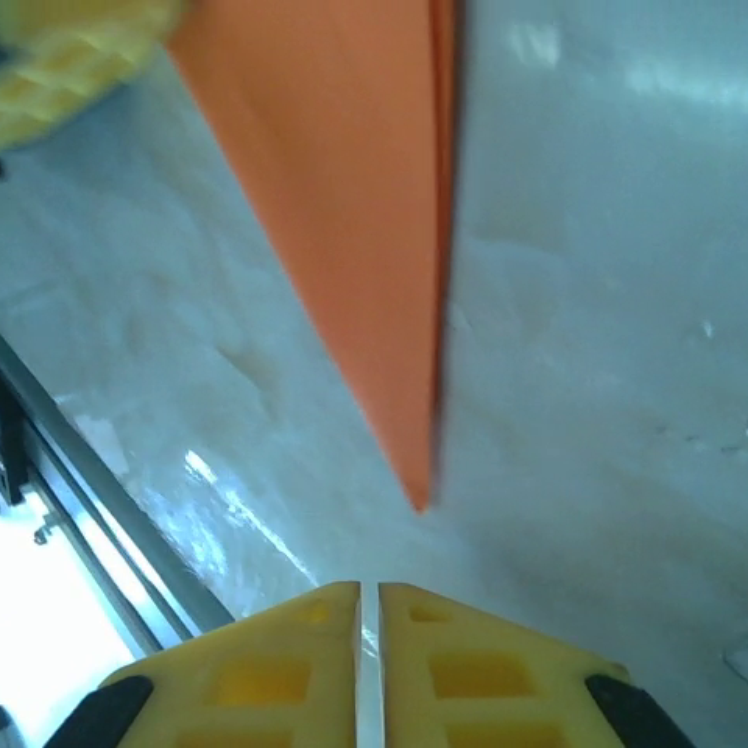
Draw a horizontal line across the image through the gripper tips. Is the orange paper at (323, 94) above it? Yes.
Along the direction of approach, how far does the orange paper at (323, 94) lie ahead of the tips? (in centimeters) 4 cm forward.
